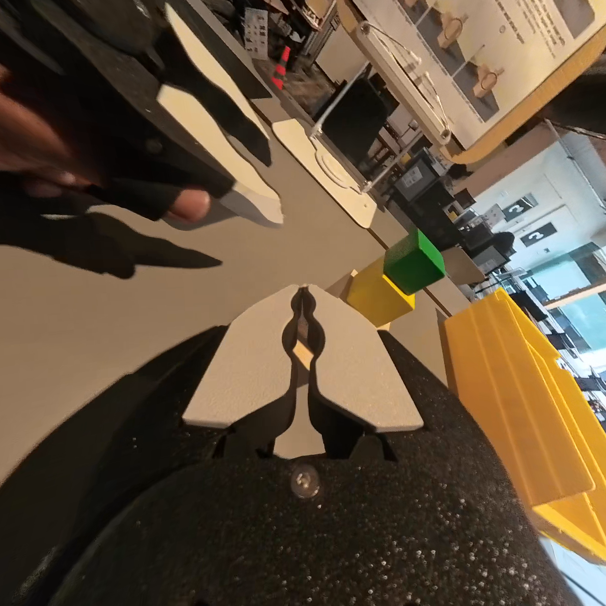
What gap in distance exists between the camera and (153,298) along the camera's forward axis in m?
0.164

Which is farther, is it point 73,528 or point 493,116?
point 493,116

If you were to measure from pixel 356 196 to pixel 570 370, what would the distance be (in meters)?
6.451

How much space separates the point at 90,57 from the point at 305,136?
0.450 metres

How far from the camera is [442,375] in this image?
0.368 metres

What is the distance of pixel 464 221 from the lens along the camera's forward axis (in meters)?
3.298

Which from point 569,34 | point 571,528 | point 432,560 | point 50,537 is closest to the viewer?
point 432,560

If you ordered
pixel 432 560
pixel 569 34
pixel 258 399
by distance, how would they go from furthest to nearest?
pixel 569 34 → pixel 258 399 → pixel 432 560

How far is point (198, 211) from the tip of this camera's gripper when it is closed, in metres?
0.063

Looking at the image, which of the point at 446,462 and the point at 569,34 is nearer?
the point at 446,462

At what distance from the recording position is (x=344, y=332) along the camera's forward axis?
0.091 meters

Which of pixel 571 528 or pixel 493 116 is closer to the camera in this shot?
pixel 571 528

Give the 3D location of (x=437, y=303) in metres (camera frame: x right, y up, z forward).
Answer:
(0.267, -0.001, 0.504)

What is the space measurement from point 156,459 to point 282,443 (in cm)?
13.4

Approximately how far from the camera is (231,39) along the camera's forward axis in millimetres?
466

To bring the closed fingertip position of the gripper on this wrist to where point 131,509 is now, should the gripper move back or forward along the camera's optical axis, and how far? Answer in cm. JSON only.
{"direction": "back", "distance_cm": 9.9}

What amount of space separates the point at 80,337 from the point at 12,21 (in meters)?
0.119

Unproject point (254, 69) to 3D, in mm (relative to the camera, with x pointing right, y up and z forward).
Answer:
(-89, 432, 470)

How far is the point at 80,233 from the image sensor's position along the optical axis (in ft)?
0.510

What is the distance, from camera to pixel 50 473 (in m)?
0.105

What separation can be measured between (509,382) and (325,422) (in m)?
0.356

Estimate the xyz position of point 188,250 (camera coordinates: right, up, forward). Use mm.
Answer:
(-89, 41, 198)

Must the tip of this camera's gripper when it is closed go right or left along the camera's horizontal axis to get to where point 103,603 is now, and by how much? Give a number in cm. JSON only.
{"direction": "left", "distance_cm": 2.8}

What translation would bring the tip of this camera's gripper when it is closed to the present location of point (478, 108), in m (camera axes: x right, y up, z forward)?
(0.272, 0.289, 0.249)

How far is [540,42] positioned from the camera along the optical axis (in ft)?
1.147

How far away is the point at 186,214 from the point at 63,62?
56 mm

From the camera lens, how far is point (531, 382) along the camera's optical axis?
29.5 cm
